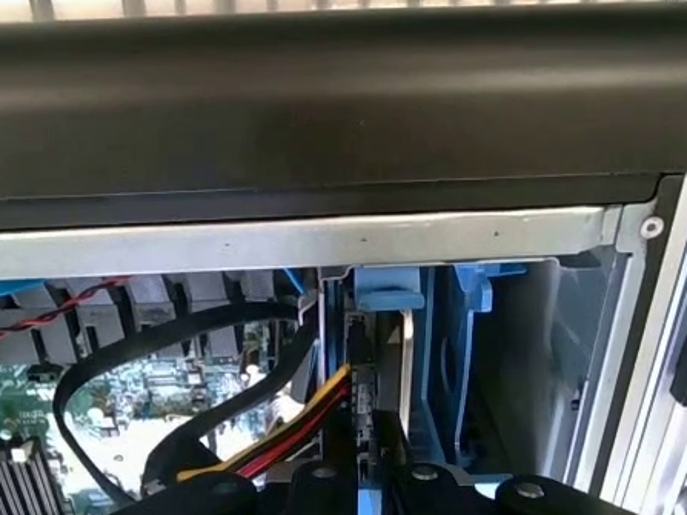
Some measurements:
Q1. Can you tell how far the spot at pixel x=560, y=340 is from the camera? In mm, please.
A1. Its depth is about 185 mm.

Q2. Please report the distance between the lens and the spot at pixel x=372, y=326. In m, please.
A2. 0.158 m.

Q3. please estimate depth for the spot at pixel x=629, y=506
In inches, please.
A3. Maybe 16.7 in.

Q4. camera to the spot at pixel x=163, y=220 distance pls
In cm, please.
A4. Estimated at 12.1 cm.

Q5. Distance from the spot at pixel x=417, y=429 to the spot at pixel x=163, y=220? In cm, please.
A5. They're about 12.1 cm apart.

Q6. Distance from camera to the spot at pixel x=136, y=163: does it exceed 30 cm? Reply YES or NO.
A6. NO

